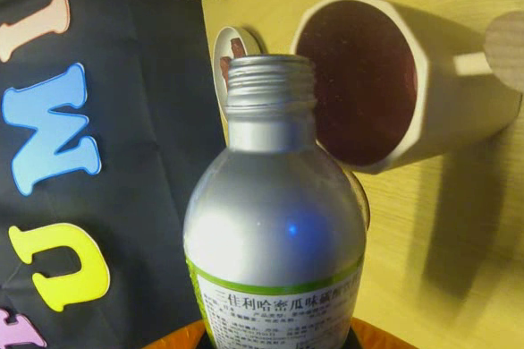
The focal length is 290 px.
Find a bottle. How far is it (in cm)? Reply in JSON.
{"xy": [275, 231], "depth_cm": 7.7}
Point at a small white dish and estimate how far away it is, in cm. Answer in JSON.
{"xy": [224, 50], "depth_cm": 45.0}
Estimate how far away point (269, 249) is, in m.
0.08
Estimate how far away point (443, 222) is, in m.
0.21
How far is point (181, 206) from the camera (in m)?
0.72
